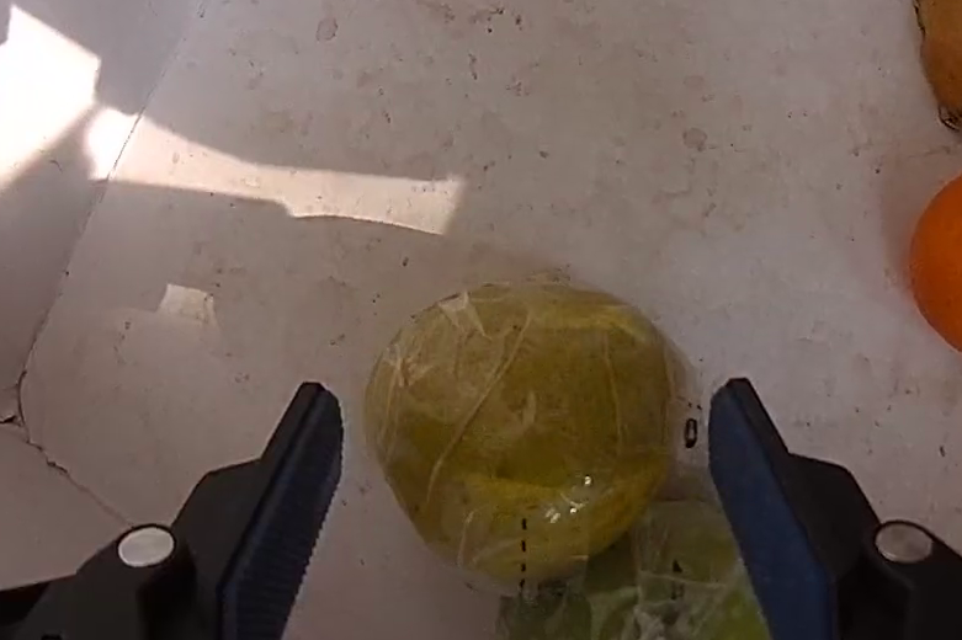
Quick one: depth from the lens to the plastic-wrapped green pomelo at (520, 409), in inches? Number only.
4.7

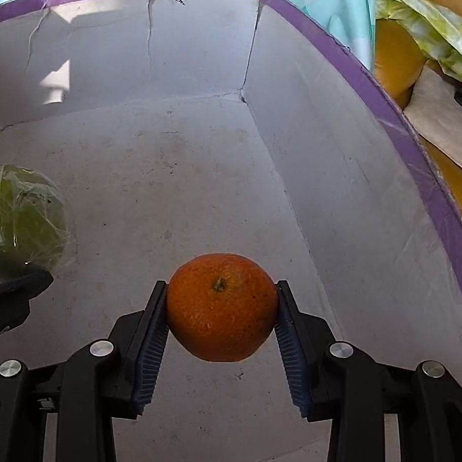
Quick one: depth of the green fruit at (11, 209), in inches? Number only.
4.4

